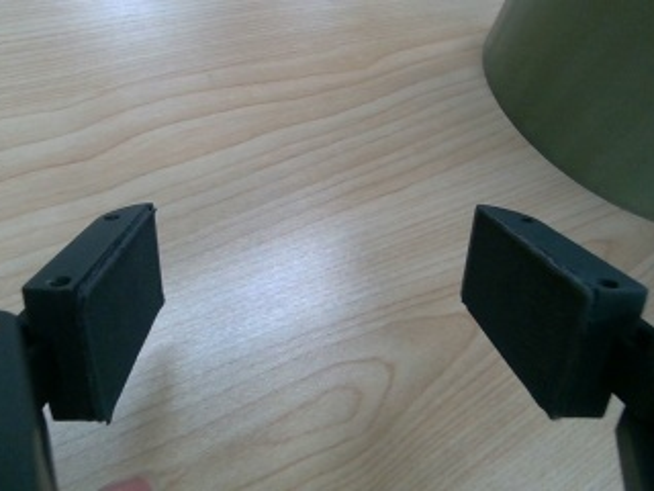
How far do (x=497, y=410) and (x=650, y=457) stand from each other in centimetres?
7.6

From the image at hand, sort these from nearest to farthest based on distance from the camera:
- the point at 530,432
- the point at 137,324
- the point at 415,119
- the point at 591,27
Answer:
the point at 137,324 → the point at 530,432 → the point at 591,27 → the point at 415,119

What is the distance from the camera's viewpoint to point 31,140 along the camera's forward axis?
15.1cm

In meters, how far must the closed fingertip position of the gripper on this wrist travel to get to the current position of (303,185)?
0.065

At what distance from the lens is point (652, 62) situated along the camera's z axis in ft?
0.537

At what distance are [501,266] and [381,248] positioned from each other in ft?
0.226

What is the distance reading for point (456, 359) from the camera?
0.148m

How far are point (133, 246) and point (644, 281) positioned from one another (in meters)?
0.192

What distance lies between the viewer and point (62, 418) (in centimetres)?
7.2

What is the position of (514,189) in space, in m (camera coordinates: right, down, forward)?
(0.079, -0.024, 0.196)

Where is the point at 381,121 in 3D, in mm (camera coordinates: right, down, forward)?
(23, -55, 198)

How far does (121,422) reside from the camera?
4.49 inches

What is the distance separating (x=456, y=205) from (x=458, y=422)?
0.084 meters

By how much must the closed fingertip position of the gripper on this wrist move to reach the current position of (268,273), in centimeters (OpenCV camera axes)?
(-1.5, 1.4, 4.0)

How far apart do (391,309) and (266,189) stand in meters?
0.063

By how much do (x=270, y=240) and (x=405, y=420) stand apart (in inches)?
2.82

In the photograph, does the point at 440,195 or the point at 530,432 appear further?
the point at 440,195

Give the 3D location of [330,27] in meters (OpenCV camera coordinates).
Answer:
(0.001, -0.111, 0.226)

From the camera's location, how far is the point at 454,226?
0.581 ft

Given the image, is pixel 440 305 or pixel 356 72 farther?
pixel 356 72

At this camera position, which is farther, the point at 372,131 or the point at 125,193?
the point at 372,131

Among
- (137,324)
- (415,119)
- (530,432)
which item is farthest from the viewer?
(415,119)

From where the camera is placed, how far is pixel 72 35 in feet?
0.595

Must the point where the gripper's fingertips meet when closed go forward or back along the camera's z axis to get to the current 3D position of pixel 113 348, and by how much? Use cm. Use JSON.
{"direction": "back", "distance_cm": 3.0}

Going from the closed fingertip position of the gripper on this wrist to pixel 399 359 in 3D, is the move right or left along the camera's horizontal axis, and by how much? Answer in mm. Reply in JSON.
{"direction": "right", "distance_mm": 28}

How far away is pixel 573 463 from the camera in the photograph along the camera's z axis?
0.140 meters

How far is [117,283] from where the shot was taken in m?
0.080
